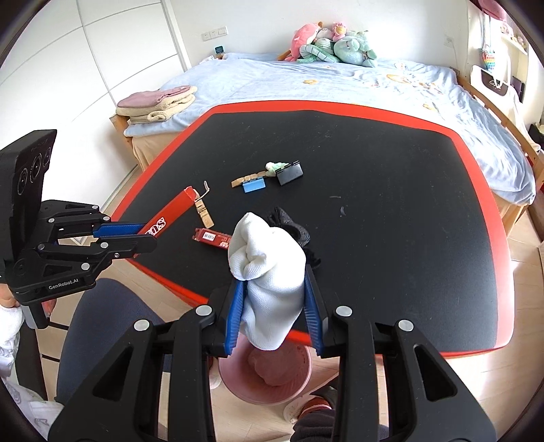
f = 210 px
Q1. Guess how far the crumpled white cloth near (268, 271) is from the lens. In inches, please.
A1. 3.8 in

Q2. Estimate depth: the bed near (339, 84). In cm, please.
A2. 71.4 cm

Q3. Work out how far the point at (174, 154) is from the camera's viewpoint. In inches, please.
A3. 16.9 in

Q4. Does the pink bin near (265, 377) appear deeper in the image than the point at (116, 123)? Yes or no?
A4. No

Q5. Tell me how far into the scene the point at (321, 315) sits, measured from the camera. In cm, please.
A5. 7.5 cm

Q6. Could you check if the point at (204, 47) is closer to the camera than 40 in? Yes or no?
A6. No

